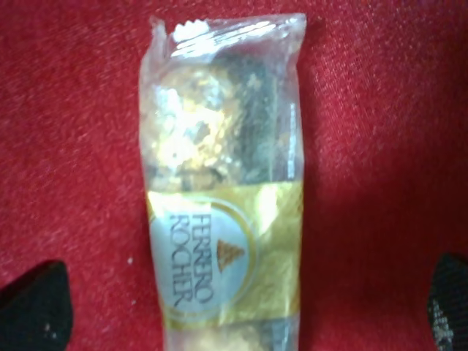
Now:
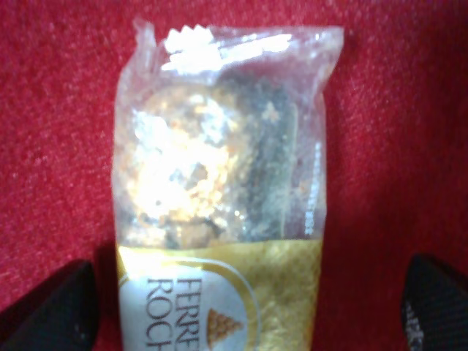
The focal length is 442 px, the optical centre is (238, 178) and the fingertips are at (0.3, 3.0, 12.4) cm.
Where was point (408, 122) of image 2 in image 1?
[371, 88]
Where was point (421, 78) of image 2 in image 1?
[378, 51]
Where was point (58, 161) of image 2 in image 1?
[95, 137]
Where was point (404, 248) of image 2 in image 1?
[377, 194]
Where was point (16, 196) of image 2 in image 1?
[63, 167]
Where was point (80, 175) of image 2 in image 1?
[112, 147]
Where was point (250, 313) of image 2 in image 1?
[250, 242]
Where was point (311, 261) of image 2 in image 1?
[294, 199]
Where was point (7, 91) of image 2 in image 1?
[53, 83]
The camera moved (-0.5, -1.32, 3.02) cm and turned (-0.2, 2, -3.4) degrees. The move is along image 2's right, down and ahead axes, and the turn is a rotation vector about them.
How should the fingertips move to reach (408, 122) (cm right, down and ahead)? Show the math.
In image 1: (371, 88)
Lens distortion: small
With the camera's turn undone = (371, 88) rotated by (0.2, -2, 3.4) degrees = (360, 95)
Disparity in x = 360 - 408 = -48 px
Pixels from centre = 360 - 238 = 122 px
Depth = (focal length * move right - pixels from centre * move ahead) / disparity = (442 * (-0.5) - 122 * 3.02) / (-48) = (-221 - 368.44) / (-48) = -589.44 / (-48) = 12.3 cm
Right of the camera = (x - centre x) * depth / focal length = (408 - 238) * 12.3 / 442 = 4.7 cm
Down from the camera = (y - centre y) * depth / focal length = (122 - 178) * 12.3 / 442 = -1.6 cm
From the fingertips = (right, down, depth) - fingertips = (4.7, -1.6, 12.3) - (0.3, 3.0, 12.4) = (4.4, -4.6, -0.1) cm
Between the fingers? no
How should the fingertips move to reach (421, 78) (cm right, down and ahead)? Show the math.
In image 1: (378, 51)
Lens distortion: small
With the camera's turn undone = (378, 51) rotated by (0.2, -2, 3.4) degrees = (369, 59)
Disparity in x = 369 - 421 = -52 px
Pixels from centre = 369 - 238 = 131 px
Depth = (focal length * move right - pixels from centre * move ahead) / disparity = (442 * (-0.5) - 131 * 3.02) / (-52) = (-221 - 395.62) / (-52) = -616.62 / (-52) = 11.9 cm
Right of the camera = (x - centre x) * depth / focal length = (421 - 238) * 11.9 / 442 = 4.9 cm
Down from the camera = (y - centre y) * depth / focal length = (78 - 178) * 11.9 / 442 = -2.7 cm
From the fingertips = (right, down, depth) - fingertips = (4.9, -2.7, 11.9) - (0.3, 3.0, 12.4) = (4.6, -5.7, -0.5) cm
Between the fingers? no
